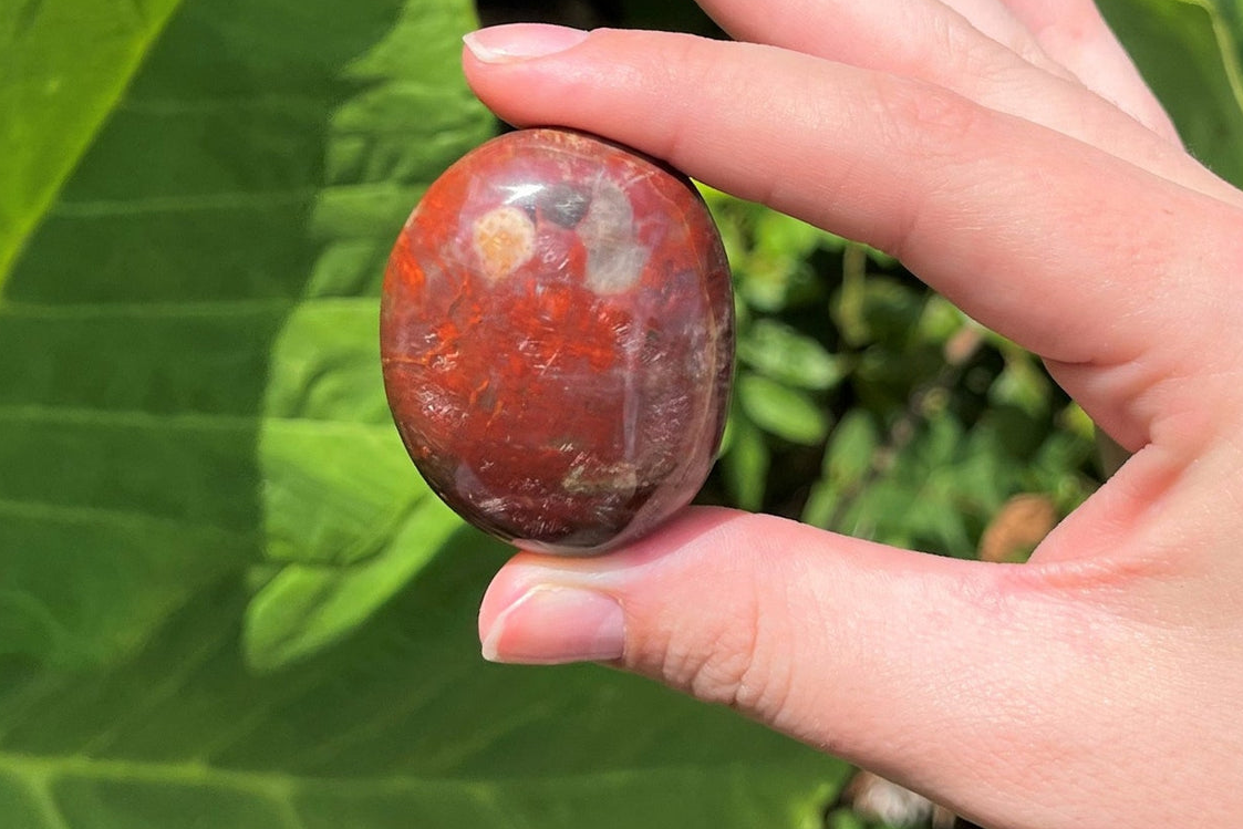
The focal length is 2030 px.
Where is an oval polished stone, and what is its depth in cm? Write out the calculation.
Location: (561, 340)
Edges: (541, 130), (577, 551)
Span in the image = √((577 − 541)² + (551 − 130)²) = 423 px
True span ≈ 4.2 cm
Distance = focal length × true span ÷ span in the image = 2030 × 4.2 ÷ 423 = 20.2 cm
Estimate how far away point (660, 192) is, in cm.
20.4
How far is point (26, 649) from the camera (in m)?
0.235
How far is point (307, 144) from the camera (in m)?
0.231
